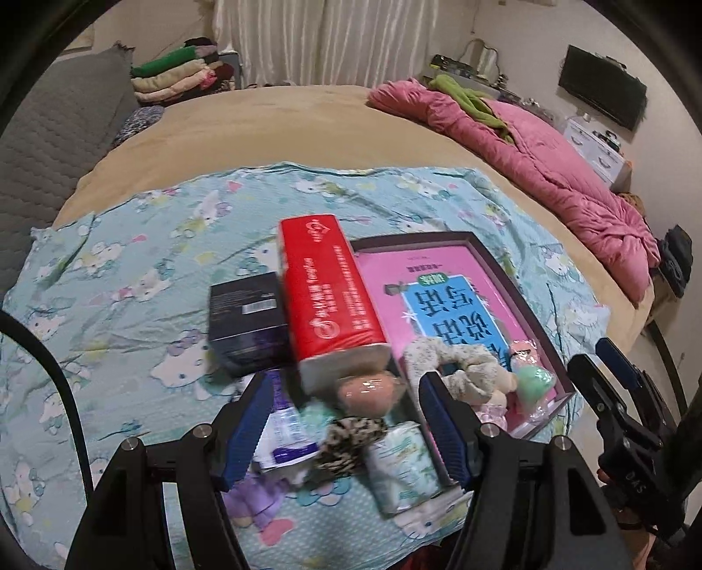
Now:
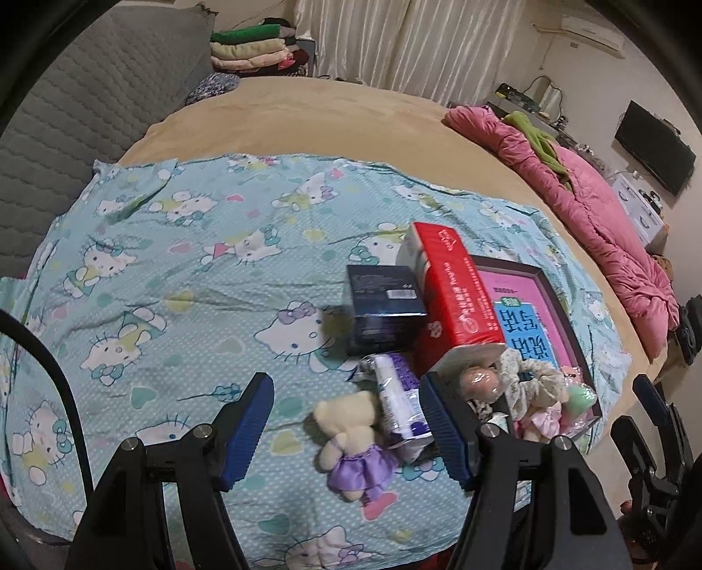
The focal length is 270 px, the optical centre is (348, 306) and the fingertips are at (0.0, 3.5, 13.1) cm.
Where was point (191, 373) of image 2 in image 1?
[105, 415]
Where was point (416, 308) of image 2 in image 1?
[274, 319]
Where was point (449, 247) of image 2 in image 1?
[318, 239]
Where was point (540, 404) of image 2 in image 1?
[471, 402]
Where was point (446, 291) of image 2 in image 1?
[300, 293]
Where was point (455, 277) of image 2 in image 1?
[316, 273]
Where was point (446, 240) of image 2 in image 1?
[315, 230]
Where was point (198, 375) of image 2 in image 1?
[110, 416]
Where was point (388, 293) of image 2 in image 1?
[243, 309]
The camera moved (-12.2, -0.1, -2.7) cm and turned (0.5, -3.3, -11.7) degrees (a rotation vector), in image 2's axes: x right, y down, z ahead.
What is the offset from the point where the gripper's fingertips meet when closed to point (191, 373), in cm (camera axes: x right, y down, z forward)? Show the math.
Match in image 1: (105, 415)
Lens distortion: too large to triangulate
Estimated depth ≈ 23.0 cm
Right of the camera ≈ -15.6 cm
Down from the camera ≈ 6.7 cm
From the fingertips = (right, down, depth) - fingertips = (-15.6, 6.7, 23.0) - (0.0, 3.5, 13.1) = (-15.6, 3.2, 9.9) cm
Is that point where the fingertips would close? no
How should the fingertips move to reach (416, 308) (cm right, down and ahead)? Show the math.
Match in image 1: (274, 319)
Lens distortion: small
Without the rotation = (274, 319) rotated by (-0.5, 3.3, 11.7) degrees = (289, 308)
Disparity in x = 289 - 416 = -127 px
Pixels from centre = 289 - 348 = -59 px
Depth = (focal length × move right - pixels from centre × move ahead) / disparity = (270 × (-12.2) - (-59) × (-2.7)) / (-127) = (-3294 - 159.3) / (-127) = -3453.3 / (-127) = 27.2 cm
Right of the camera = (x - centre x) × depth / focal length = (416 - 348) × 27.2 / 270 = 6.9 cm
Down from the camera = (y - centre y) × depth / focal length = (308 - 306) × 27.2 / 270 = 0.2 cm
From the fingertips = (right, down, depth) - fingertips = (6.9, 0.2, 27.2) - (0.0, 3.5, 13.1) = (6.9, -3.3, 14.1) cm
Is that point where the fingertips would close? no
